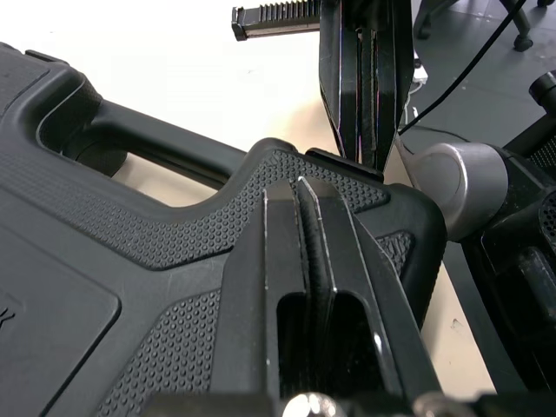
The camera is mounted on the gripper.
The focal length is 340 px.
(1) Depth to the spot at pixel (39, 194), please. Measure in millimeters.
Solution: 124 mm.
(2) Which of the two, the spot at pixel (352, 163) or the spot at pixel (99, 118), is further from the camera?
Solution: The spot at pixel (99, 118).
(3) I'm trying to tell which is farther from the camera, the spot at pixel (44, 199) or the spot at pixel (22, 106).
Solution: The spot at pixel (22, 106).
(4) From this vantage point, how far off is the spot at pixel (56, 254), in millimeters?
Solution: 108 mm.
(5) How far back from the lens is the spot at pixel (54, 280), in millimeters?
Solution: 102 mm.
